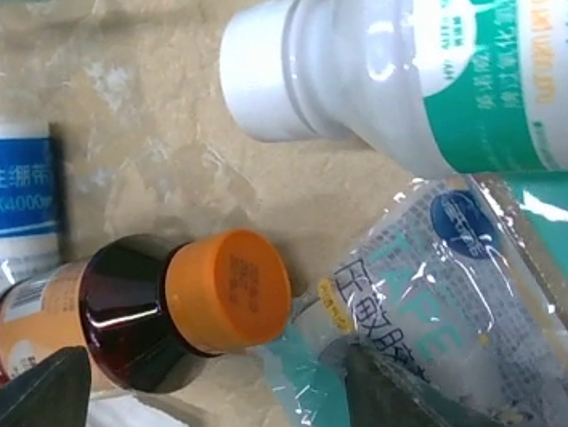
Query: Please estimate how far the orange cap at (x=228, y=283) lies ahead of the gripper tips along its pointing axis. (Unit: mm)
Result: 7
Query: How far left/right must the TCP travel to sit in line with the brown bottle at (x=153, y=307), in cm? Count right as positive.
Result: -1.4
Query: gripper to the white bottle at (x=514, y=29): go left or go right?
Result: right
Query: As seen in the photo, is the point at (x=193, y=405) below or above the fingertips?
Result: below
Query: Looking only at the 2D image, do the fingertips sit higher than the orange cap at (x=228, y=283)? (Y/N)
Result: N
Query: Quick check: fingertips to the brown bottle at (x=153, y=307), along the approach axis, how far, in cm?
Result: 0.8
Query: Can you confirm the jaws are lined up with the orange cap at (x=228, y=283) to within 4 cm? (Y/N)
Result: Y
